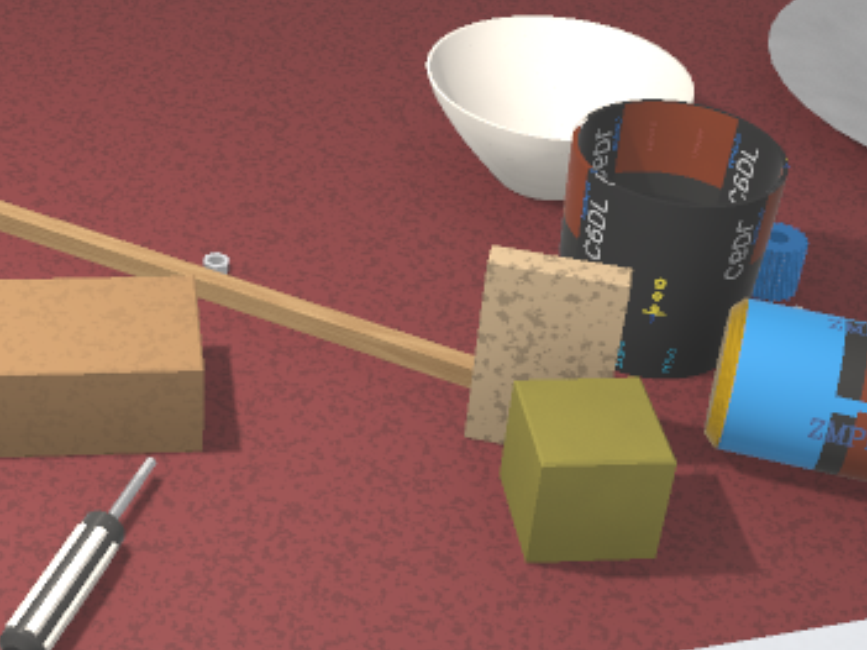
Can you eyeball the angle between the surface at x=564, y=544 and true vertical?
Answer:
~0°
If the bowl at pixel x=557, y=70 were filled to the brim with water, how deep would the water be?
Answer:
~2 in
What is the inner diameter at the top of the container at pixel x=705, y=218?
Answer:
~3 in
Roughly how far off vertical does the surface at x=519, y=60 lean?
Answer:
~34°
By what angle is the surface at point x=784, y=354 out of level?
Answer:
~33°
